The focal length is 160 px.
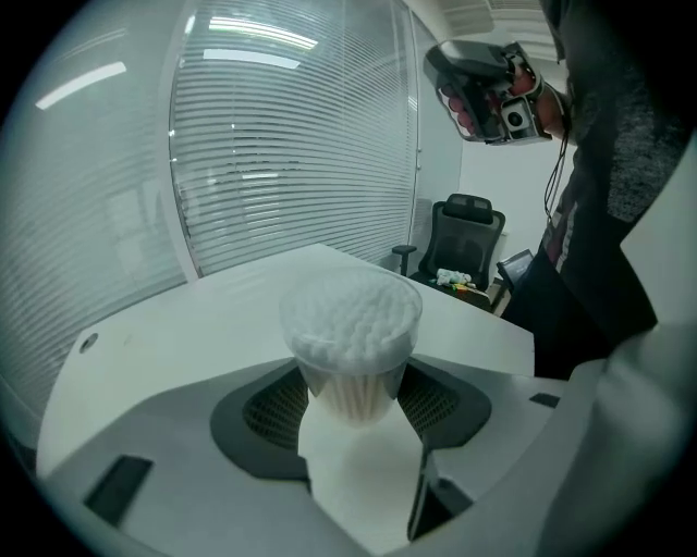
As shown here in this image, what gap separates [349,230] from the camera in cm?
66.2

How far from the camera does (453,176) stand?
4.108ft

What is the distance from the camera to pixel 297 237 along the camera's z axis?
52.4 cm

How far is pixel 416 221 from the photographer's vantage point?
1013mm

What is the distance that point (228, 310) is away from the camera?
24.6 cm

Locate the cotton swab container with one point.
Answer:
(351, 321)

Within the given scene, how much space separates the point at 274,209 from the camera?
44.0 centimetres

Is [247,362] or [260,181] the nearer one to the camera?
[247,362]

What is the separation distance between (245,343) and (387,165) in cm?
83.9

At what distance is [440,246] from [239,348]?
1204 mm

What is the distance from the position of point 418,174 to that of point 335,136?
1.980ft

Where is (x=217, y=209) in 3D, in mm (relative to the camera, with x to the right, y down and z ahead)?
(-336, -175, 335)

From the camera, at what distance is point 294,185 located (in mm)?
451

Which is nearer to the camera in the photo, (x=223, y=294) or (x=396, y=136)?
(x=223, y=294)

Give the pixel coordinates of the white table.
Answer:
(195, 317)

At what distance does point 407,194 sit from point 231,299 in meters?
0.958

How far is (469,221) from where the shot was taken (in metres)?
0.937

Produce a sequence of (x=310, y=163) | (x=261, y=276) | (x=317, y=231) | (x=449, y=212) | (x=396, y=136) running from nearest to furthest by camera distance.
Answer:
(x=261, y=276)
(x=310, y=163)
(x=317, y=231)
(x=396, y=136)
(x=449, y=212)

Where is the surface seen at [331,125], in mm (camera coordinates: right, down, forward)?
(-59, -514, 434)
